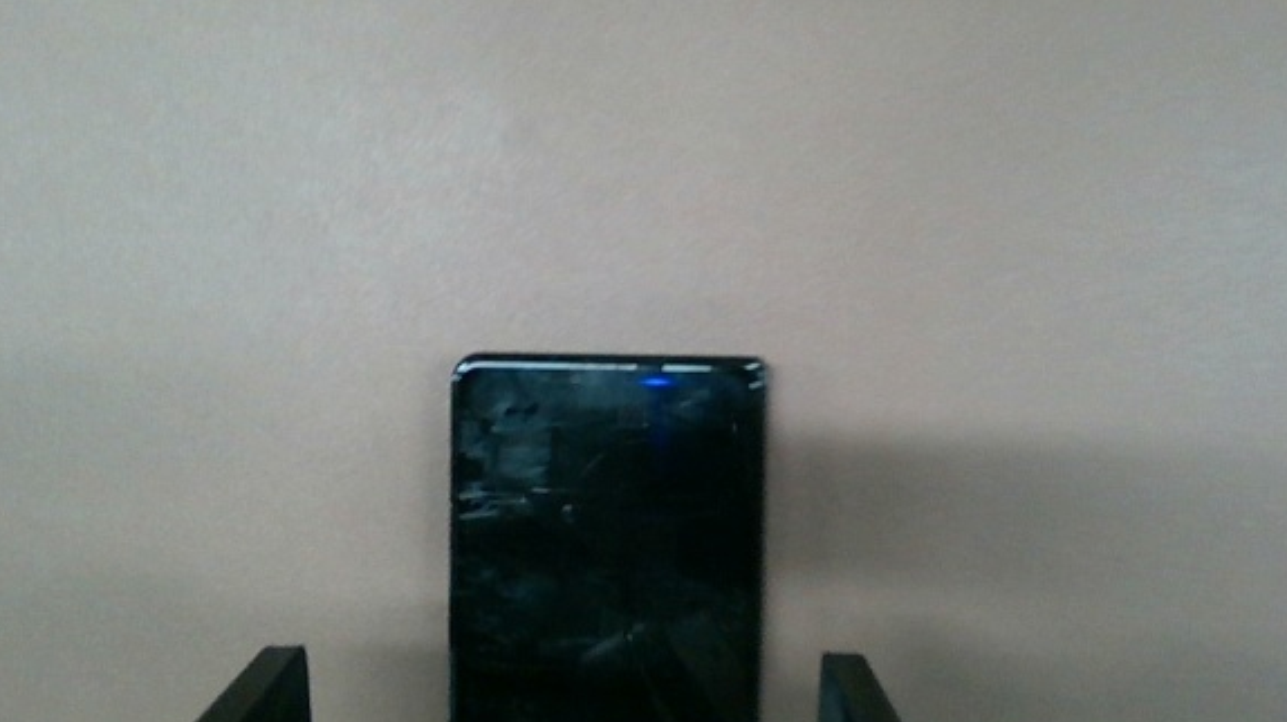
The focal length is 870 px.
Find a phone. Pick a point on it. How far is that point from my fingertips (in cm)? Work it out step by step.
Where the fingertips would meet: pixel (572, 673), depth ≈ 16.4 cm
Phone: pixel (606, 516), depth ≈ 19.7 cm
Ahead = object depth − fingertip depth = 19.7 − 16.4 = 3.3 cm
Right of the fingertips ≈ 0.6 cm
Down from the fingertips ≈ -2.4 cm
Distance = √(ahead² + right² + down²) = √(3.3² + 0.6² + (-2.4)²) = 4.1 cm
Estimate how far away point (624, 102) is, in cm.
20.3
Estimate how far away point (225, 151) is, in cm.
20.7
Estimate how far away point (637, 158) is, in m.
0.203
